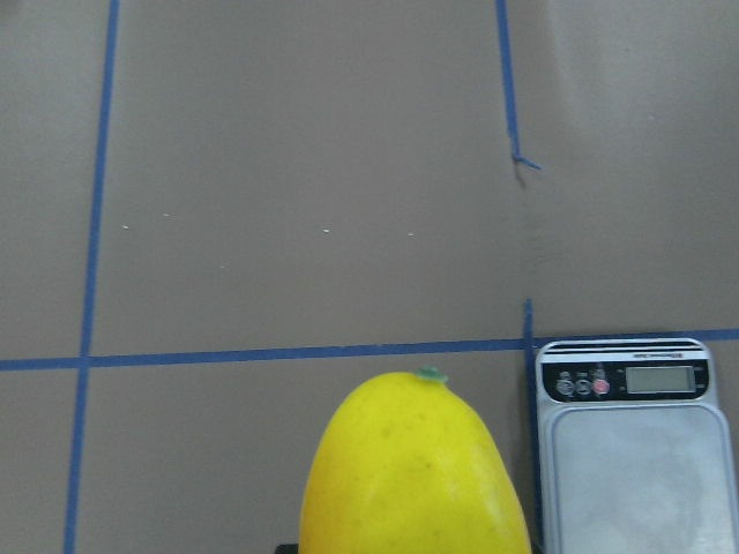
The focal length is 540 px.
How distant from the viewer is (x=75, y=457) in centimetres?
47.6

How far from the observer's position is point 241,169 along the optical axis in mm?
518

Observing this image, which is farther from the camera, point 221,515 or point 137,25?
point 137,25

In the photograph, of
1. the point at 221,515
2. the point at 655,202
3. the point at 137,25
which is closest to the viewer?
the point at 221,515

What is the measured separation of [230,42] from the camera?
1.786ft

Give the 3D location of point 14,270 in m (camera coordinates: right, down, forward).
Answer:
(-0.338, -0.008, 0.509)

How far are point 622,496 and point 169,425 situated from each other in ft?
1.25

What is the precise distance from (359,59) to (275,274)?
0.760 ft

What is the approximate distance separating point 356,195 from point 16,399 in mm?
364

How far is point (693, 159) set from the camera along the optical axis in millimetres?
503

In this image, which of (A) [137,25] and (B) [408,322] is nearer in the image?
(B) [408,322]

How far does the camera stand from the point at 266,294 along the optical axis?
1.626 feet

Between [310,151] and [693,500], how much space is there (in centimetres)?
43.9

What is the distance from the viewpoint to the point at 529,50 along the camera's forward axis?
0.53 metres

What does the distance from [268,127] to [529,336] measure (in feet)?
1.04

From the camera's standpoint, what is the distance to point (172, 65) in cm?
54.1

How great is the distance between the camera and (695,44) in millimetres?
525

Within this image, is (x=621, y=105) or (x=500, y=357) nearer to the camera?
(x=500, y=357)

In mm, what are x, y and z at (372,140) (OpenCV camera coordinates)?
(3, -135, 518)

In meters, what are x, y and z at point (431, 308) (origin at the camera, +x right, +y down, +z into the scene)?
(0.056, 0.027, 0.487)

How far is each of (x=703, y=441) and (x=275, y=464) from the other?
35.1 centimetres

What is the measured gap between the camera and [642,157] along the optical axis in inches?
19.90

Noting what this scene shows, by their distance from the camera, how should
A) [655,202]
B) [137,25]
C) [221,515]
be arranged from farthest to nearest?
[137,25]
[655,202]
[221,515]
